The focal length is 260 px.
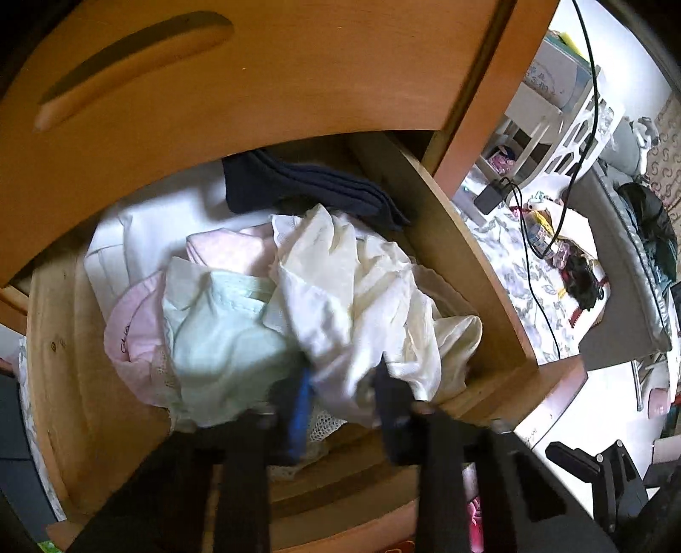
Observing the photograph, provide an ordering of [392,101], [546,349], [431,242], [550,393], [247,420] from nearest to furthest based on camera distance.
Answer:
[247,420] → [550,393] → [392,101] → [431,242] → [546,349]

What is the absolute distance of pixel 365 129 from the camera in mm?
138

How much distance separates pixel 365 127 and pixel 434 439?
16.1cm

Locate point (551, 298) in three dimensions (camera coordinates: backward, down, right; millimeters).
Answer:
(-446, 16, 477)

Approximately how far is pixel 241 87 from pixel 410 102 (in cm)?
9.9

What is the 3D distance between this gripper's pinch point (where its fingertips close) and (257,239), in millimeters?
80

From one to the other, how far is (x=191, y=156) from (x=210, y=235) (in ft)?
0.148

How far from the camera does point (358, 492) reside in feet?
0.288

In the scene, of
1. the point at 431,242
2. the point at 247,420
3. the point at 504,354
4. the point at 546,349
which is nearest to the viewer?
the point at 247,420

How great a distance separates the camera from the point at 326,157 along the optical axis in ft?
0.859

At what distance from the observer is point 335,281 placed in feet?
0.407

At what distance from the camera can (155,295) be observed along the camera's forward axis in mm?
132

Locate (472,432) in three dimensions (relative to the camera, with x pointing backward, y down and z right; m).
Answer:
(-0.068, 0.046, 0.043)

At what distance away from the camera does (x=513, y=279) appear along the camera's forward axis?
1.460 feet

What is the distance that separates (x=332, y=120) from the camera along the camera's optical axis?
0.406 feet

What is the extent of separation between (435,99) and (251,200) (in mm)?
137

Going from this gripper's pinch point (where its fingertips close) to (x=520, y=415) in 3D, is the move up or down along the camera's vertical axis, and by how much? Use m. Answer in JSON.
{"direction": "down", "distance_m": 0.024}

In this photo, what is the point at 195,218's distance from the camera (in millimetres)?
179

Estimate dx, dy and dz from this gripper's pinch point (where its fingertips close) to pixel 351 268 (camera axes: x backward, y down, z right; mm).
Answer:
(-3, -47, 6)

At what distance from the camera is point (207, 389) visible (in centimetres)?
11.3

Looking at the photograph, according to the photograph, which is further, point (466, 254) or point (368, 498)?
point (466, 254)

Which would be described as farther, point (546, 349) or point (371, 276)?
point (546, 349)

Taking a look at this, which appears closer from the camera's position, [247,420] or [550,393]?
[247,420]

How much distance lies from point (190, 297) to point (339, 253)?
0.271ft

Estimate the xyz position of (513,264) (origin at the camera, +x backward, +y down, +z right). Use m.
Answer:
(-0.459, -0.058, 0.365)

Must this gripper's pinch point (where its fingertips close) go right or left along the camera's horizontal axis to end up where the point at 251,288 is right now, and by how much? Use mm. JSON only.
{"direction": "left", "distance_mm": 42}

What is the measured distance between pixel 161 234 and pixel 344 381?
159mm
